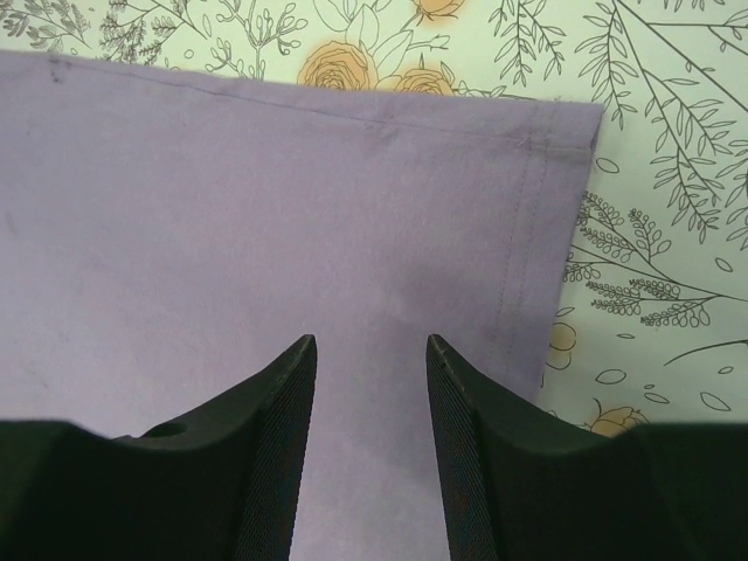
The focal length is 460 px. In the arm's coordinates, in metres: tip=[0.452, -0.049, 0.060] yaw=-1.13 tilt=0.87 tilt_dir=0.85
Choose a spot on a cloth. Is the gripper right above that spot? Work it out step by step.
Cloth: pixel (199, 221)
Going straight down, the gripper lands at: (418, 322)
Offset right in the picture: about -0.121 m
Offset up in the picture: about 0.044 m
Picture right, in the arm's axes = (cos(yaw), sin(yaw)) = (cos(-1.13), sin(-1.13)) = (0.427, -0.904)
Picture up, in the arm's axes = (-sin(yaw), cos(yaw)) = (0.904, 0.427)
Move = offset right * picture right + offset up * picture up = -0.121 * (0.427, -0.904) + 0.044 * (0.904, 0.427) = (-0.012, 0.128) m
Goal = tip + move = (0.452, -0.049) + (-0.012, 0.128) = (0.440, 0.079) m
Distance to move = sqrt((-0.012)^2 + 0.128^2) = 0.129 m
Lined up (within 0.02 m)? 0.129 >= 0.02, so no
